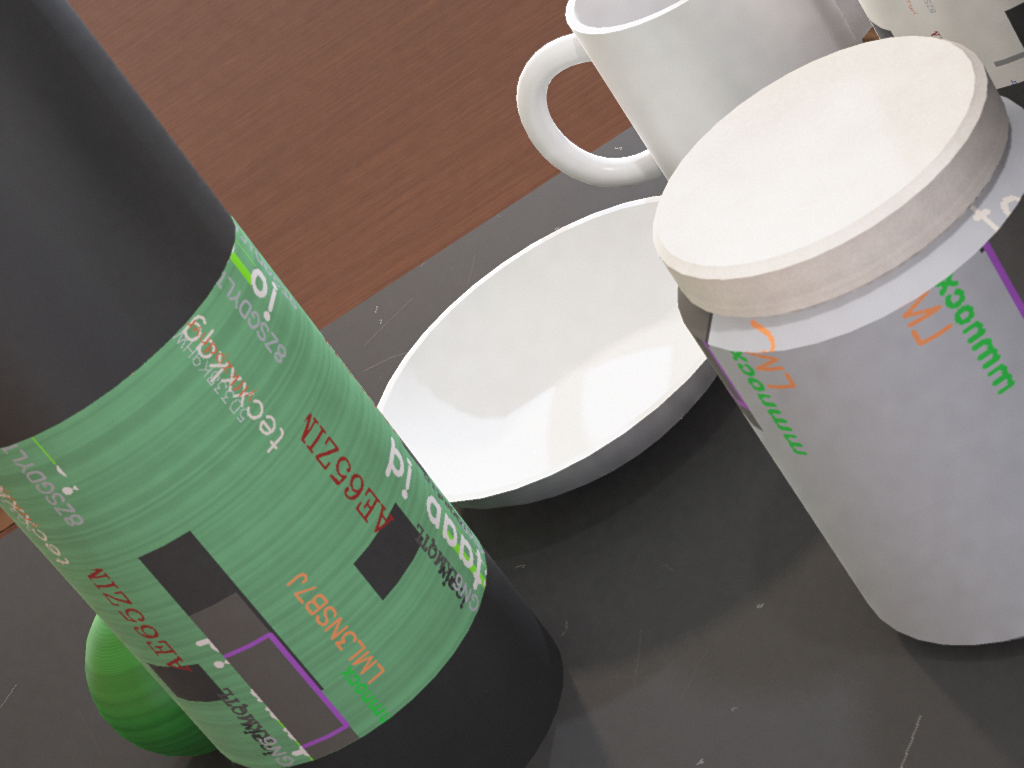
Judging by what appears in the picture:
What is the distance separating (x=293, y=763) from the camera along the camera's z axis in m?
0.573

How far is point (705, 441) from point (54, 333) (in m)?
0.223

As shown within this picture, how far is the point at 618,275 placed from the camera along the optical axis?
736mm

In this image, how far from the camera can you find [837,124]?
499 mm

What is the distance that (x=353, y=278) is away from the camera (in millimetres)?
2819

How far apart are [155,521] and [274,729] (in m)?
0.069

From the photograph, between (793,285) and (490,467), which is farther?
(490,467)

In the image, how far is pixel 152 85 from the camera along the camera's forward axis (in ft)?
12.628

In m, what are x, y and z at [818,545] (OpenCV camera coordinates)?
(0.080, 0.042, 0.593)

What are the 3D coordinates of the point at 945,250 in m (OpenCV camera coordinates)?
(0.090, -0.028, 0.469)

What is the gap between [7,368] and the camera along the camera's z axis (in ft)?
1.661

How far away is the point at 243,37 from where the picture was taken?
3778 millimetres

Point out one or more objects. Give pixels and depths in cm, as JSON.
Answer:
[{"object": "jar", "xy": [875, 316], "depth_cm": 47.0}]

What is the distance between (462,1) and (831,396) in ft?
9.585

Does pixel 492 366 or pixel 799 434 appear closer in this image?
pixel 799 434

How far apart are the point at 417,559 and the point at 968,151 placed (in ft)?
0.585

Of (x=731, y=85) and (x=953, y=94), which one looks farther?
(x=731, y=85)

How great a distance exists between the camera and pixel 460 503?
65.4 centimetres
